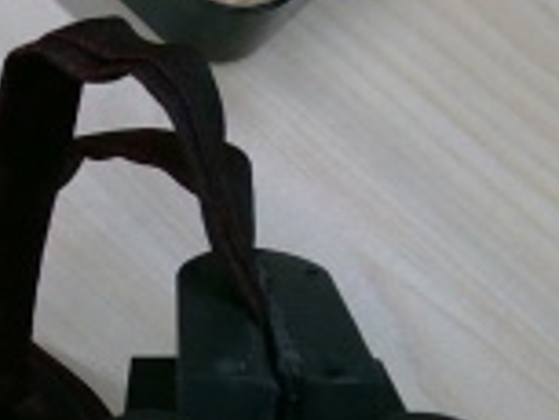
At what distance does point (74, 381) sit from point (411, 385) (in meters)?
0.09

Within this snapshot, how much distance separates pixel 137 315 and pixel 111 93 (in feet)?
0.19

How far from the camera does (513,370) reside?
22.1 cm

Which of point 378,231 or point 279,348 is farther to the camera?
point 378,231

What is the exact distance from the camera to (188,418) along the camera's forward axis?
0.251ft

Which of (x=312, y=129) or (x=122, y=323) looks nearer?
(x=122, y=323)

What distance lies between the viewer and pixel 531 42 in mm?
251

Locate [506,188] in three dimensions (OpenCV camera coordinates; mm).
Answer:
(63, -6, 235)

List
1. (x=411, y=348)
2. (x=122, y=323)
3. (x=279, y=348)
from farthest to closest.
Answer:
(x=411, y=348) > (x=122, y=323) > (x=279, y=348)

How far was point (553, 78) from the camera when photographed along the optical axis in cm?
25.0

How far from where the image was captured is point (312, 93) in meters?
0.23

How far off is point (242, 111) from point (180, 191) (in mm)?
29

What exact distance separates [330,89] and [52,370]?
0.353 feet

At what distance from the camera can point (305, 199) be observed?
21.5 cm

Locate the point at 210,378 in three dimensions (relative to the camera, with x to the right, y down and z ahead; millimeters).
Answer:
(-7, 17, 81)

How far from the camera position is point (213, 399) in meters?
0.08

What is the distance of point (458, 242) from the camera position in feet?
0.74
